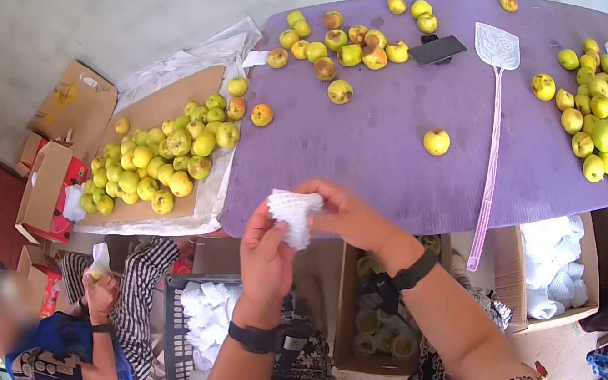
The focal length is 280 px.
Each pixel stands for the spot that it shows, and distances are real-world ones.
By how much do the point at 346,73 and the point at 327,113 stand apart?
0.441 ft

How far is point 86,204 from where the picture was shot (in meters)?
0.808

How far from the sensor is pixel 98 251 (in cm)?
71.5

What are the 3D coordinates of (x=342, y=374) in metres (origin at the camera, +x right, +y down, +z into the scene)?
(0.122, 0.601, 0.762)

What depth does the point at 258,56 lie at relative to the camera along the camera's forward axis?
0.824 meters

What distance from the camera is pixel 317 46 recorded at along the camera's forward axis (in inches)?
27.30

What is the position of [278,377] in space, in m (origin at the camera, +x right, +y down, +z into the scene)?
(-0.046, 0.326, 0.407)

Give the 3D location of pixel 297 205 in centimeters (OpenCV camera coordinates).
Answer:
(-0.7, 1.8, 32.7)

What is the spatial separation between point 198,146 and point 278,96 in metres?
0.250

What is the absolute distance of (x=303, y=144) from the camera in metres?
0.642

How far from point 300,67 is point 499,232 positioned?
75.1 cm

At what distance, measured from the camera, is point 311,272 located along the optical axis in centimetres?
95.2

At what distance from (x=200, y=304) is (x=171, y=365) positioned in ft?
0.770

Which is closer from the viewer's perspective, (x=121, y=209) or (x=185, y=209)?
(x=185, y=209)

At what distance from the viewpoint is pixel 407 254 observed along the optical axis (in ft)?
1.092

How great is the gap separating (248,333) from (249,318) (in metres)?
0.021

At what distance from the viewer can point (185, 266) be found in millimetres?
1057

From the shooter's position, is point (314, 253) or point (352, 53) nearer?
point (352, 53)

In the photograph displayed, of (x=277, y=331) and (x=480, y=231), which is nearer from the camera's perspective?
(x=277, y=331)

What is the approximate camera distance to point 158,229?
27.36 inches

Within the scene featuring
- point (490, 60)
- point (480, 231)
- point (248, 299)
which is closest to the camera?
point (248, 299)

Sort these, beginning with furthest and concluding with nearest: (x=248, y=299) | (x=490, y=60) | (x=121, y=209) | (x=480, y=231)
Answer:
(x=121, y=209)
(x=490, y=60)
(x=480, y=231)
(x=248, y=299)

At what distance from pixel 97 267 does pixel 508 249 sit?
3.943 ft
